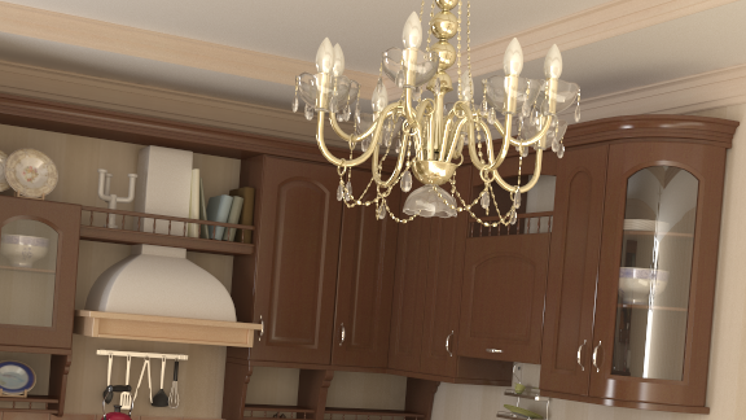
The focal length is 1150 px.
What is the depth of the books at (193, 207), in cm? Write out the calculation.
Edge pixels: (194, 168), (193, 238)
Actual size ≈ 31.3 cm
Size in the image = √((194 - 193)² + (238 - 168)²) = 70 px
Distance from the camera = focal length × actual size / size in the image = 1150 × 31.3 / 70 = 514.2 cm
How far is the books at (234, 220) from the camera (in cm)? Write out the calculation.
Edge pixels: (239, 195), (228, 241)
Actual size ≈ 21.3 cm
Size in the image = √((239 - 228)² + (241 - 195)²) = 47 px
Distance from the camera = focal length × actual size / size in the image = 1150 × 21.3 / 47 = 521.2 cm
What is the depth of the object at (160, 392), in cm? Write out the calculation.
Edge pixels: (163, 360), (163, 407)
Actual size ≈ 21.3 cm
Size in the image = 407 - 360 = 47 px
Distance from the camera = focal length × actual size / size in the image = 1150 × 21.3 / 47 = 521.2 cm
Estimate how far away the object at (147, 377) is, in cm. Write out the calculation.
Edge pixels: (149, 358), (149, 403)
Actual size ≈ 20.7 cm
Size in the image = 403 - 358 = 45 px
Distance from the camera = focal length × actual size / size in the image = 1150 × 20.7 / 45 = 529.0 cm
